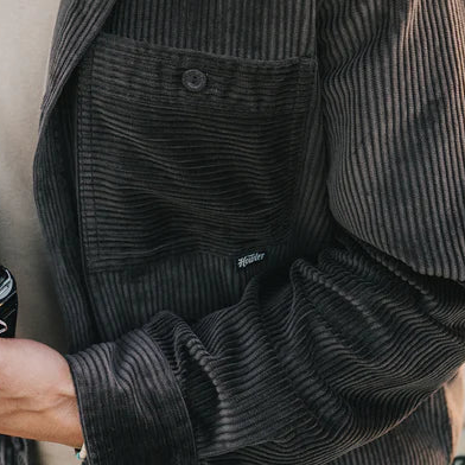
Operator: how far the chest pocket at (x=186, y=151) from the spot at (x=87, y=284)
Use cm. Tell me briefly.
Robot: The distance separating the chest pocket at (x=186, y=151) and the spot at (x=87, y=284) is roughly 11.9cm.
Operator: depth of the chest pocket at (x=186, y=151)
Use cm. Tell me briefly.
Robot: In this image, the depth of the chest pocket at (x=186, y=151) is roughly 83.9cm.
Operator: Estimate the true distance between the spot at (x=247, y=180) and the spot at (x=281, y=242). Use cm. Tell me briefly.
Robot: The spot at (x=247, y=180) and the spot at (x=281, y=242) are 6.8cm apart.
Operator: From where this photo was taken, how far away is the spot at (x=87, y=284), in cm? Tell me briefly.
Robot: The camera is separated from the spot at (x=87, y=284) by 89.0cm.
